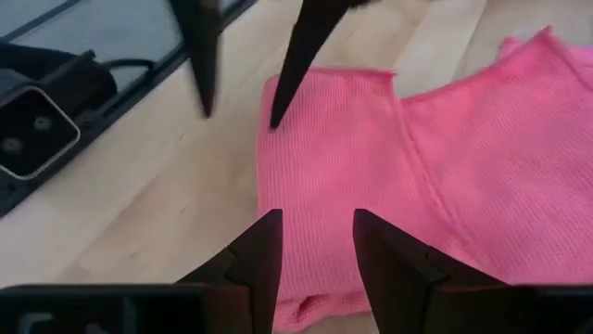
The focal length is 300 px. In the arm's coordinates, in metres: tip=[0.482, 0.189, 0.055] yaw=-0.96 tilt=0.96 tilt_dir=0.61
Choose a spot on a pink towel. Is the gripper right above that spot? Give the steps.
Pink towel: at (461, 159)
Going straight down, the gripper lands at: (315, 255)
Gap right in the image ≈ 0.093 m
Gap up in the image ≈ 0.063 m
Image right, in the arm's axes = (cos(yaw), sin(yaw)) = (cos(-0.96), sin(-0.96)) = (0.574, -0.819)
Image up, in the arm's axes = (-sin(yaw), cos(yaw)) = (0.819, 0.574)
Move = gap right × image right + gap up × image up = 0.093 × (0.574, -0.819) + 0.063 × (0.819, 0.574) = (0.105, -0.040) m
Target = tip + move = (0.482, 0.189) + (0.105, -0.040) = (0.587, 0.149) m
Distance to move = √(0.105² + (-0.040)²) = 0.112 m
Lined up (within 0.02 m)? 0.112 ≥ 0.02, so no
